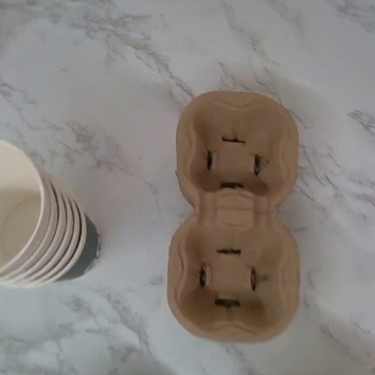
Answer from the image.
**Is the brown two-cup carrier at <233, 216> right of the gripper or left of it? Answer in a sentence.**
Relative to my fingers, the brown two-cup carrier at <233, 216> is on my right.

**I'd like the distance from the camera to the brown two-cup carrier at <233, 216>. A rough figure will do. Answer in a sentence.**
The brown two-cup carrier at <233, 216> is at a depth of 14 inches.

